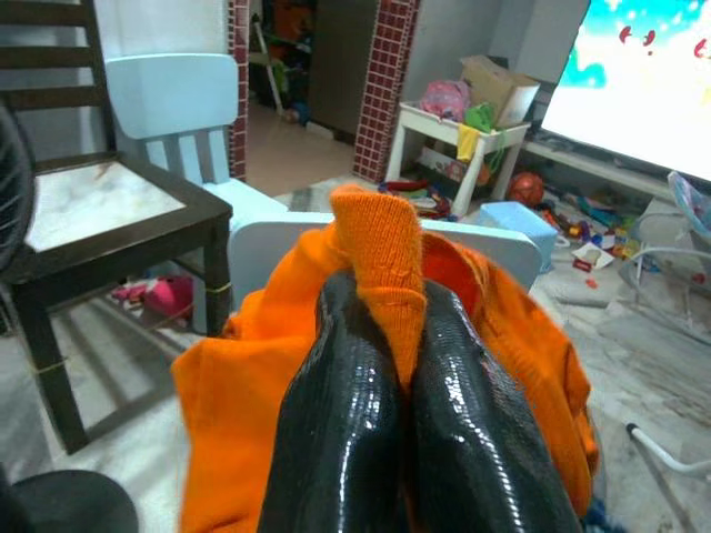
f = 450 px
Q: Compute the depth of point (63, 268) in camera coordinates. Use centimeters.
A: Roughly 68.8 centimeters.
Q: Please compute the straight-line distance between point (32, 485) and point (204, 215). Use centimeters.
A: Roughly 57.3 centimeters.
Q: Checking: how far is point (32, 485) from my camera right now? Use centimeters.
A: Roughly 81.0 centimeters.
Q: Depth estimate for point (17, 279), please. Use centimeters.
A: Roughly 64.9 centimeters.
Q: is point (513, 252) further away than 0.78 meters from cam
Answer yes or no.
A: No.
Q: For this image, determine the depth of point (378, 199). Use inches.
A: Roughly 2.8 inches.
